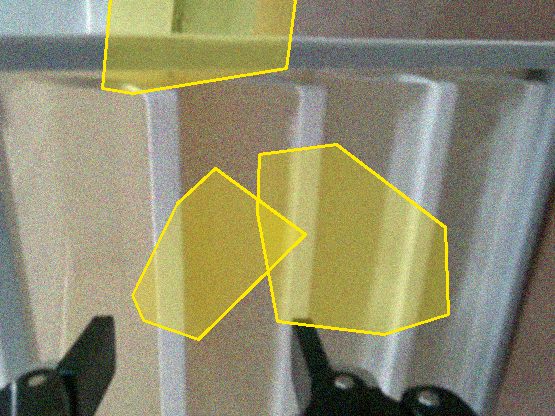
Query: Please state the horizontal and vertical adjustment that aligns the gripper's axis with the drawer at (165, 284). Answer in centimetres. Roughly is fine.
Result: 2 cm to the left, 2 cm up
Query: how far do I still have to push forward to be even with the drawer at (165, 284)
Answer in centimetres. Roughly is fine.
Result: about 3 cm
